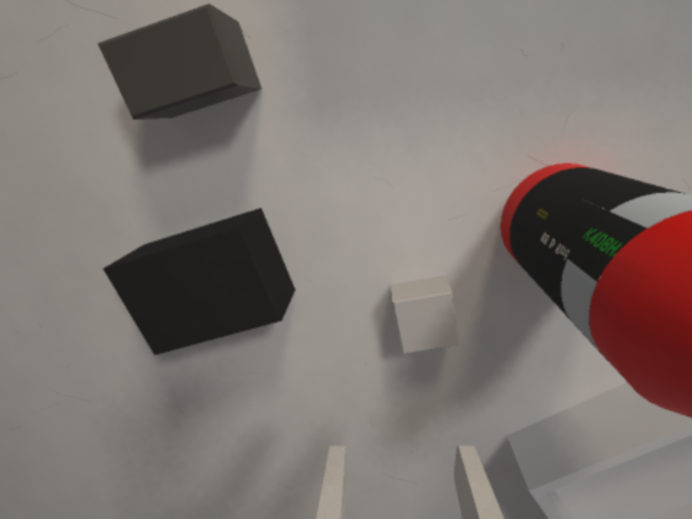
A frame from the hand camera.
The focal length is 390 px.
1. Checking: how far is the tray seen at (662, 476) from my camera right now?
9.7 in.
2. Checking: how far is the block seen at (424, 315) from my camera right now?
7.7 in.
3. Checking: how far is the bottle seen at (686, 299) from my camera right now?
3.4 in.
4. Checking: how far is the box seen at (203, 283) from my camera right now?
7.2 in.
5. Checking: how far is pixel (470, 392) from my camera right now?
9.3 in.
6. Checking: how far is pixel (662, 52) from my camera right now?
6.5 in.
